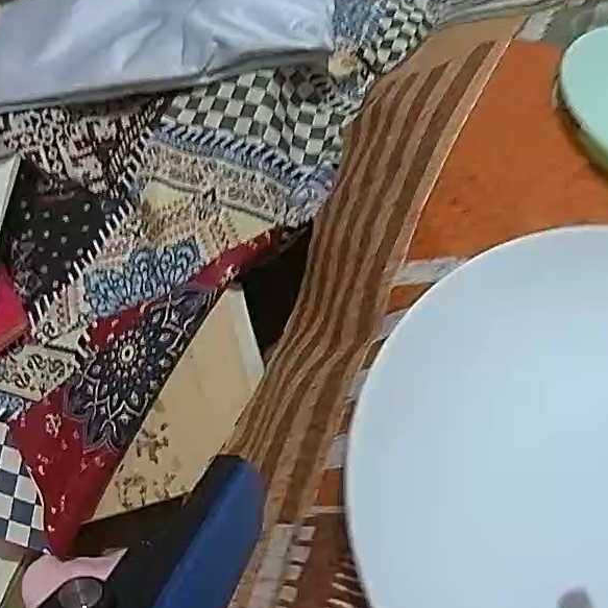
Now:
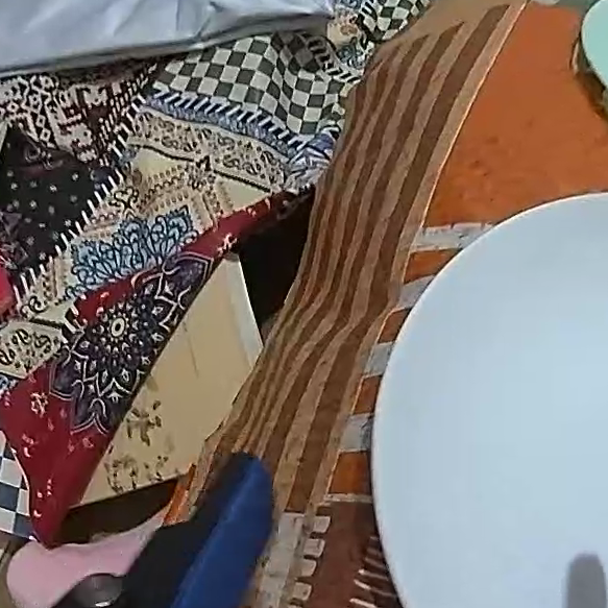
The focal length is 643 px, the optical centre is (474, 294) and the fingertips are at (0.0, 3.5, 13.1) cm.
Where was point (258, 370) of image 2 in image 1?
[258, 395]
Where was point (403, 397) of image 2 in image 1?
[375, 422]
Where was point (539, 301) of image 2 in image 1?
[508, 331]
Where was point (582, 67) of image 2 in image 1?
[560, 103]
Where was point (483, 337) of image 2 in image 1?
[452, 365]
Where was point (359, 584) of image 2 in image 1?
[336, 586]
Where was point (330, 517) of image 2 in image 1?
[314, 527]
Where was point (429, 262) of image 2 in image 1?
[407, 295]
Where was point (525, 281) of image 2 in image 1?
[494, 312]
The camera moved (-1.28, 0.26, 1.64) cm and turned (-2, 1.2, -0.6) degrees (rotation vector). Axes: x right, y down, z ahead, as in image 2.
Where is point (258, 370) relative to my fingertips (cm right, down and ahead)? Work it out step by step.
In image 1: (258, 395)
Lens distortion: small
Corrected for the turn = (258, 395) rotated by (2, -1.2, 0.6) degrees = (243, 370)
Shift in x = 243 − 258 = -15 px
Pixels from centre = 243 − 474 = -231 px
Depth = (focal length × move right − pixels from centre × move ahead) / shift = (643 × (-1.28) − (-231) × 1.64) / (-15) = (-823.04 − (-378.84)) / (-15) = -444.2 / (-15) = 29.6 cm
Right of the camera ≈ -10.4 cm
Down from the camera ≈ 3.7 cm
Offset = (right, down, depth) − fingertips = (-10.4, 3.7, 29.6) − (0.0, 3.5, 13.1) = (-10.4, 0.2, 16.5) cm
If I closed now, would that point be between the fingertips? no
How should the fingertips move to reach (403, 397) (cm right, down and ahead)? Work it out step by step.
In image 1: (375, 422)
Lens distortion: small
Corrected for the turn = (375, 422) rotated by (2, -1.2, 0.6) degrees = (361, 398)
Shift in x = 361 − 403 = -42 px
Pixels from centre = 361 − 474 = -113 px
Depth = (focal length × move right − pixels from centre × move ahead) / shift = (643 × (-1.28) − (-113) × 1.64) / (-42) = (-823.04 − (-185.32)) / (-42) = -637.72 / (-42) = 15.2 cm
Right of the camera = (x − centre x) × depth / focal length = (403 − 474) × 15.2 / 643 = -1.7 cm
Down from the camera = (y − centre y) × depth / focal length = (397 − 294) × 15.2 / 643 = 2.4 cm
Offset = (right, down, depth) − fingertips = (-1.7, 2.4, 15.2) − (0.0, 3.5, 13.1) = (-1.7, -1.1, 2.1) cm
If I closed now, would that point be between the fingertips? no
